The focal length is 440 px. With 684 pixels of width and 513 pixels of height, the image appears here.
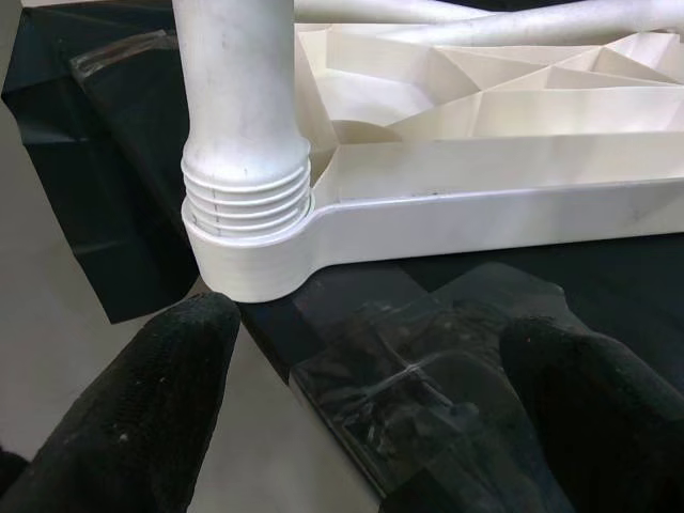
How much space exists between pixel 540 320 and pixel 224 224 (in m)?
0.120

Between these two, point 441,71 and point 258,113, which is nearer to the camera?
point 258,113

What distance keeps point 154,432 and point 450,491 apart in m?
0.113

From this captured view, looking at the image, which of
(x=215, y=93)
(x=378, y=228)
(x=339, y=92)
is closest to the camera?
(x=215, y=93)

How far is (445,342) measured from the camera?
0.616 ft

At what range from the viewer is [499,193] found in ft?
0.673

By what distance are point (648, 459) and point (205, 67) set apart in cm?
14.6

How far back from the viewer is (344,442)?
0.155 metres

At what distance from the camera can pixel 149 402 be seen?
0.065m

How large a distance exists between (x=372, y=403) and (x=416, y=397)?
17mm

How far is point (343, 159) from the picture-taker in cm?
19.3

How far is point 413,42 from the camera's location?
38.5 cm

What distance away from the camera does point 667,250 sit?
0.240 metres

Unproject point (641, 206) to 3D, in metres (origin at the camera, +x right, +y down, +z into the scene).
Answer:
(0.158, -0.026, 0.228)

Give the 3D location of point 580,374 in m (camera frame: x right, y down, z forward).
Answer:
(0.041, 0.020, 0.074)

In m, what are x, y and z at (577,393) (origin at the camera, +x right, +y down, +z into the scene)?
(0.040, 0.024, 0.074)

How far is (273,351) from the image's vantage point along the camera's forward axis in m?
0.183

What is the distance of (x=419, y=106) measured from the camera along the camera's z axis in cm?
33.9

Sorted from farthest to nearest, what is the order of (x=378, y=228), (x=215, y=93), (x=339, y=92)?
(x=339, y=92), (x=378, y=228), (x=215, y=93)

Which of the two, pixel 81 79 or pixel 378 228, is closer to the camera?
pixel 378 228

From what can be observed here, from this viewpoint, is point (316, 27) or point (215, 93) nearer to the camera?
point (215, 93)

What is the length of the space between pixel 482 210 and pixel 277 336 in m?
0.112

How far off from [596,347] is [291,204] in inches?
4.78
